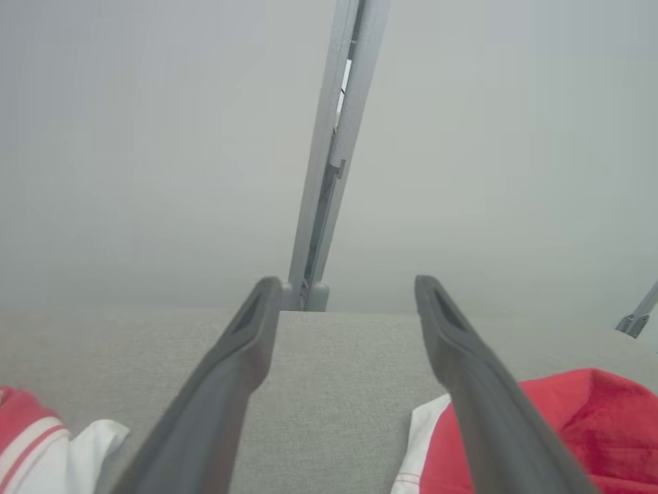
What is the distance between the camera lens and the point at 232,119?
1.773ft

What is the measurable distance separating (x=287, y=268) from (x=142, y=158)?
1.013 ft

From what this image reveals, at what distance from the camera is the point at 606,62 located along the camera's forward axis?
57.9 cm

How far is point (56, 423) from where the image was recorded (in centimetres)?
20.6

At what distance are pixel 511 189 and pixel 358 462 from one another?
0.63m

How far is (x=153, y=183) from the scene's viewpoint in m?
0.56

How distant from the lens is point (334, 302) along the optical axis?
0.76 meters

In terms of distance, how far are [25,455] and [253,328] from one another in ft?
0.63

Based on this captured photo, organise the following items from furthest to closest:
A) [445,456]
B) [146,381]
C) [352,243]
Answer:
[352,243] > [146,381] > [445,456]

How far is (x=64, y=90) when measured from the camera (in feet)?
1.60

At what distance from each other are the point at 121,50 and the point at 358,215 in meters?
0.44

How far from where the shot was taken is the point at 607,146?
66.1cm

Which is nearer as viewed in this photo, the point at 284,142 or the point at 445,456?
the point at 445,456

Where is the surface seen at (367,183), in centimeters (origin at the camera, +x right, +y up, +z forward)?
(7.5, 12.0, 63.5)

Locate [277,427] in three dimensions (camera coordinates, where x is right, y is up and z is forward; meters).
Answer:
(-0.041, -0.143, 0.262)

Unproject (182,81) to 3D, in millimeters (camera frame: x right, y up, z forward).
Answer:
(-211, 239, 506)

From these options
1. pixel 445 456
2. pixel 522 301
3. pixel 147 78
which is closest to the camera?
pixel 445 456

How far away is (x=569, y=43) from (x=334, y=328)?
639 millimetres

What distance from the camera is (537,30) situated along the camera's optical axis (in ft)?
1.78

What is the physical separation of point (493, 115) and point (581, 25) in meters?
0.20

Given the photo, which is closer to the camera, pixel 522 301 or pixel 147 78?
pixel 147 78

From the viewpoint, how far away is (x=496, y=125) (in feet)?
2.02

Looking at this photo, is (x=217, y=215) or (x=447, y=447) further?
(x=217, y=215)
